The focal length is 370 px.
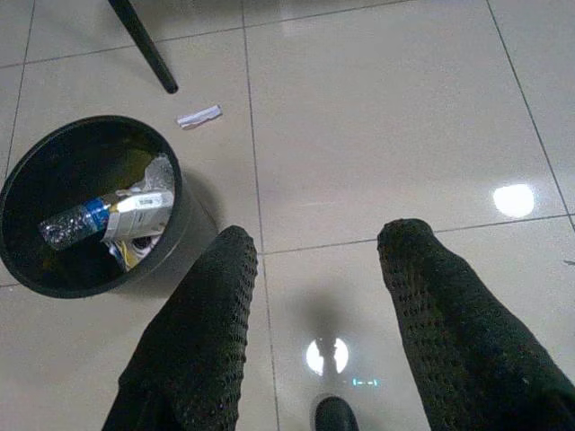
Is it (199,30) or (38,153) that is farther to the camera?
(199,30)

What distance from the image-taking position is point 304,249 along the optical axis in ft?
2.183

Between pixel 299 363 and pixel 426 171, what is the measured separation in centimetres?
41.5

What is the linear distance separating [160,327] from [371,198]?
643mm

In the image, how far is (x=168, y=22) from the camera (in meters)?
0.867

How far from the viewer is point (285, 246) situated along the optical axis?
670 millimetres

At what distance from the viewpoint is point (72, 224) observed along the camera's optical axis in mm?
475

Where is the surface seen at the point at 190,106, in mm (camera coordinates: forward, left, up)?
(784, 216, 233)

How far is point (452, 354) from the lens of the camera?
0.064 metres

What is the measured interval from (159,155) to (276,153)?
0.265m

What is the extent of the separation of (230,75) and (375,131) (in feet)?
1.119

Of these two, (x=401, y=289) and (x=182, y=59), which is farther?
(x=182, y=59)

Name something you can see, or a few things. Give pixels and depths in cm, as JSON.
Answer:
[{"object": "bottle", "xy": [76, 220], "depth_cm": 47.5}]

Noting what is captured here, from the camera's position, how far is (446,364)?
2.58 inches

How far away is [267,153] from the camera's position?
73.4cm

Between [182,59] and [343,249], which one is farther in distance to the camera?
[182,59]

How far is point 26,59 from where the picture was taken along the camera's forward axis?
87.8cm

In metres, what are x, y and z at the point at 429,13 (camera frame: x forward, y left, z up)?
(0.813, -0.309, 0.450)
